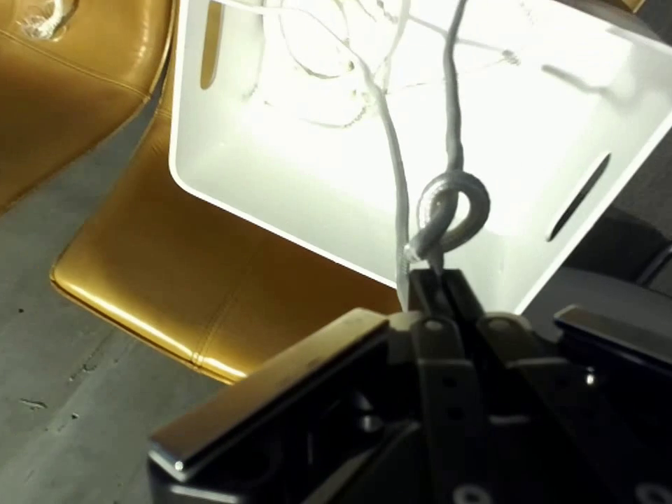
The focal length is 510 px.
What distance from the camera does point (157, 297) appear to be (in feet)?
1.743

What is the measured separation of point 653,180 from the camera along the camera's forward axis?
4.139 feet

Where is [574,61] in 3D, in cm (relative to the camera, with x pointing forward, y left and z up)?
(48.9, -23.0, 18.4)

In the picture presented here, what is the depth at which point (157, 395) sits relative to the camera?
0.576 meters

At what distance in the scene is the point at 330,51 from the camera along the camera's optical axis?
0.556 m

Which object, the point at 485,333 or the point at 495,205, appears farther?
the point at 495,205

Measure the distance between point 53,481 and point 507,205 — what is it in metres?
0.543

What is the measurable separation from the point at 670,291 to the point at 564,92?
1057 millimetres

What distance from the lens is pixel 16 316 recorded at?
1.944ft

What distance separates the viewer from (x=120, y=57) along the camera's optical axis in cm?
62.7

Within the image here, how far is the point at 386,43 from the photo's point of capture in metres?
0.531

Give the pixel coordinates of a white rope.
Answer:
(453, 120)

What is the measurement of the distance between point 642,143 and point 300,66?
14.25 inches

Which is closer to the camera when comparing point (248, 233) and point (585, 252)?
point (248, 233)

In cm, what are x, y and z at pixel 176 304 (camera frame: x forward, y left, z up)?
(53.2, 16.4, -5.4)

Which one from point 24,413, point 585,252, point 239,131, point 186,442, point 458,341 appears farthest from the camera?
point 585,252

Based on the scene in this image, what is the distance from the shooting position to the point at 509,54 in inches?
19.83

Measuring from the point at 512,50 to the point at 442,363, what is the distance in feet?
1.578
